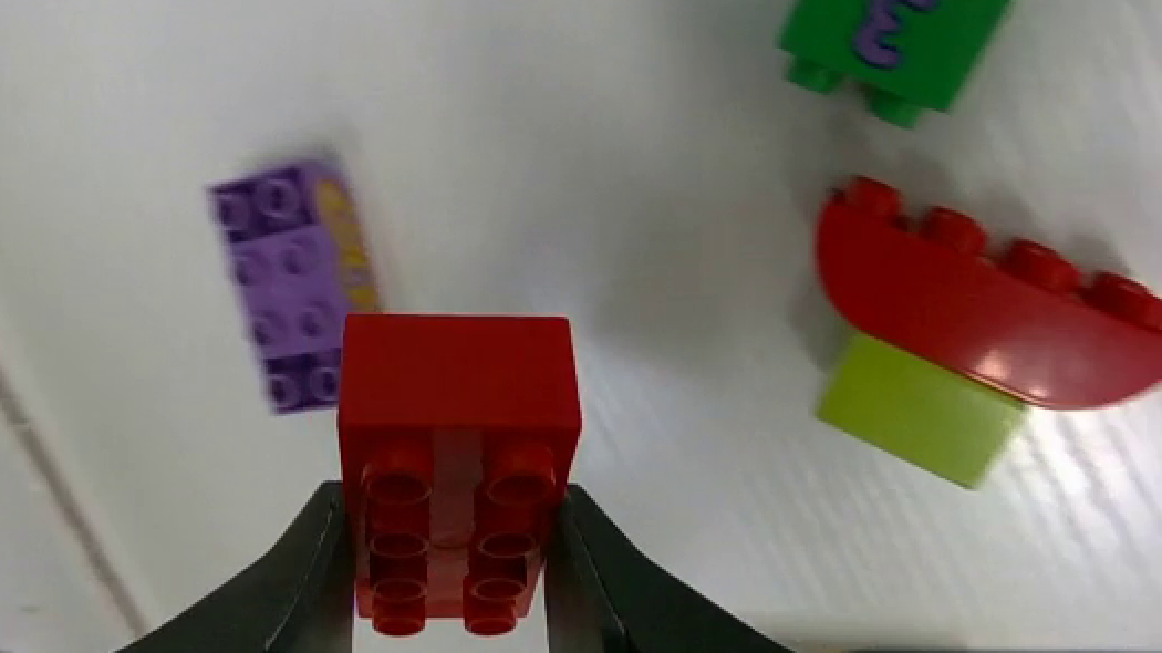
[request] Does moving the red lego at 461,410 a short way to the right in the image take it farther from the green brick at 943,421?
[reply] no
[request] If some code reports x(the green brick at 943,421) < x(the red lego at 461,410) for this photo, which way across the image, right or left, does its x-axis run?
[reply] left
